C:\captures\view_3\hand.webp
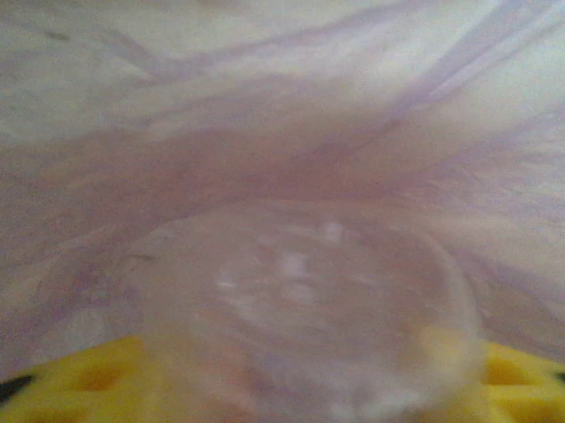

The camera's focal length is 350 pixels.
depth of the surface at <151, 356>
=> 74 mm
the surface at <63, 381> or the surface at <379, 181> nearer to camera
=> The surface at <63, 381>
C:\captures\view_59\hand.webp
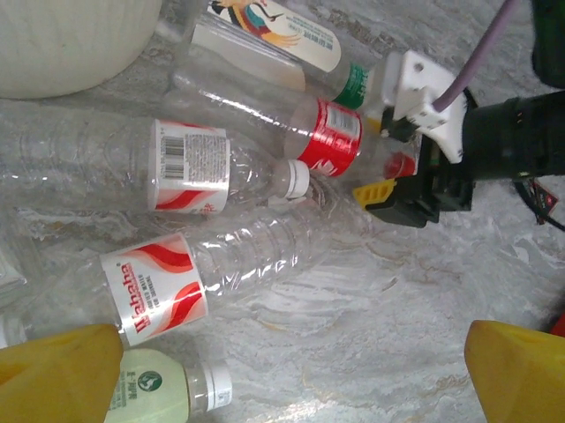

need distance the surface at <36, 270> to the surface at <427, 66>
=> 292 mm
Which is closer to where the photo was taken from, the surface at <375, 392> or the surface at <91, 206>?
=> The surface at <91, 206>
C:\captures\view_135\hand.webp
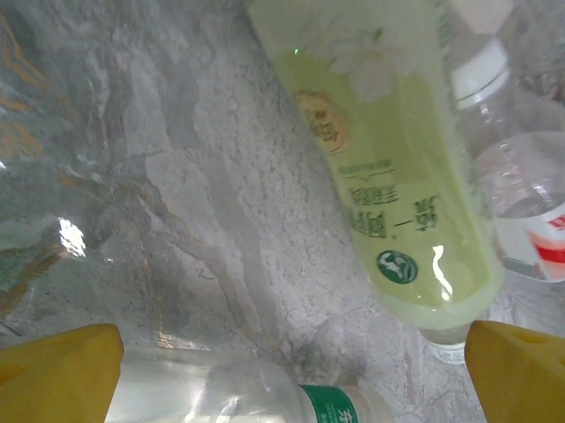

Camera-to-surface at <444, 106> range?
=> 120 mm
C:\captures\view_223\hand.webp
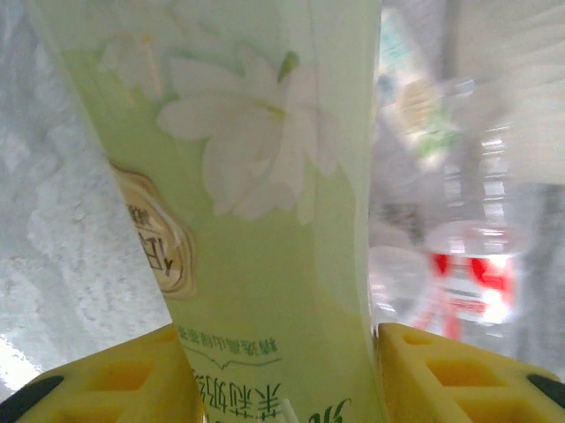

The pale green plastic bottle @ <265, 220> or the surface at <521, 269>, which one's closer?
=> The pale green plastic bottle @ <265, 220>
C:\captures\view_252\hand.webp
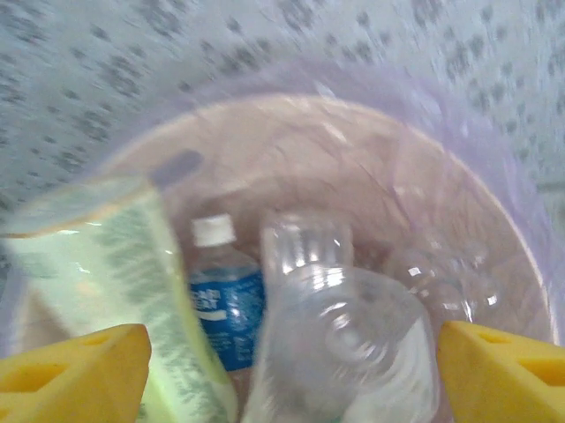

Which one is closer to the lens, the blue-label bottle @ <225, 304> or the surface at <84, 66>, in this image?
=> The blue-label bottle @ <225, 304>
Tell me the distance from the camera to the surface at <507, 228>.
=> 190 mm
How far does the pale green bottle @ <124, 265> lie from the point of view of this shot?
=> 151 mm
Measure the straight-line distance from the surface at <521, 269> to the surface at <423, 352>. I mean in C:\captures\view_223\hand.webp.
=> 349 mm
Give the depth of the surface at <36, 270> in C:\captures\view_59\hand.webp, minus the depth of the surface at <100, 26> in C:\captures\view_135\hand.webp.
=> 101 mm
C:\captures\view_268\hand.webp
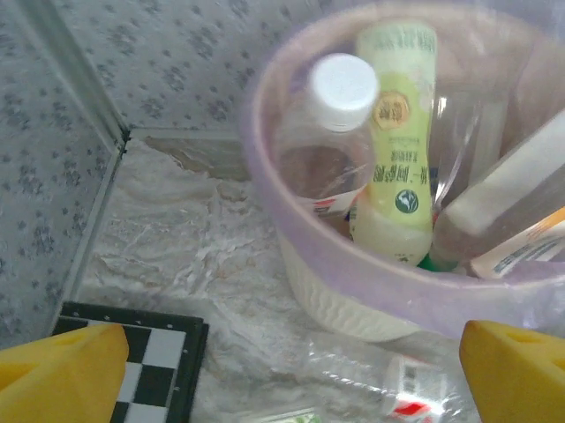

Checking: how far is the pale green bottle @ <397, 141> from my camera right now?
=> 248 mm
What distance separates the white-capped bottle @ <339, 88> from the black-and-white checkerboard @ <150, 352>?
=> 380 mm
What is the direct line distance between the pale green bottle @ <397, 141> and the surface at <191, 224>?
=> 368 mm
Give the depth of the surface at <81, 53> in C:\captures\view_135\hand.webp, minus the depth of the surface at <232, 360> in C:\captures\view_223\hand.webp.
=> 66 mm
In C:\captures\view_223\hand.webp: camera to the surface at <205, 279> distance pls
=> 61 mm
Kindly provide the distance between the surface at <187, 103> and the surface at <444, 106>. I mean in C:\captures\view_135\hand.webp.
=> 101 mm
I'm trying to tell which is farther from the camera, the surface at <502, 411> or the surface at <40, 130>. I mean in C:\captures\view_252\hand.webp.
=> The surface at <40, 130>
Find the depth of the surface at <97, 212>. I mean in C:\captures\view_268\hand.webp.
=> 559 mm
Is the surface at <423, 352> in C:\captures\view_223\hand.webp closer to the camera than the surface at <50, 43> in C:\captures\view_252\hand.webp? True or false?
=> True
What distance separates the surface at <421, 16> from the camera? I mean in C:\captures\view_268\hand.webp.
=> 307 mm
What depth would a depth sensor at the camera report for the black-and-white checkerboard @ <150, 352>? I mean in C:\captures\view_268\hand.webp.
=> 402 mm
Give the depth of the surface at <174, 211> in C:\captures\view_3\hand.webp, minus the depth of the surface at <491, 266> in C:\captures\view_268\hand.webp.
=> -41 mm
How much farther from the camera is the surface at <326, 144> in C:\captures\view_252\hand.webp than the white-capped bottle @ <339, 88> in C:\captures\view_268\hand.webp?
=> 95 mm
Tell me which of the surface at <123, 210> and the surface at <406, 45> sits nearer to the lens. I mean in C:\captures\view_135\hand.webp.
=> The surface at <406, 45>
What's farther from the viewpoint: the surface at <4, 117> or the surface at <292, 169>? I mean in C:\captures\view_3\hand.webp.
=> The surface at <4, 117>
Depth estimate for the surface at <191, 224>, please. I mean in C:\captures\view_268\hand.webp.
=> 530 mm
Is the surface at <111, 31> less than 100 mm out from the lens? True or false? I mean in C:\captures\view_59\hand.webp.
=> False
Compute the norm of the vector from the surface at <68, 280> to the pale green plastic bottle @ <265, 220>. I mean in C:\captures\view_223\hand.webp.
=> 126 mm
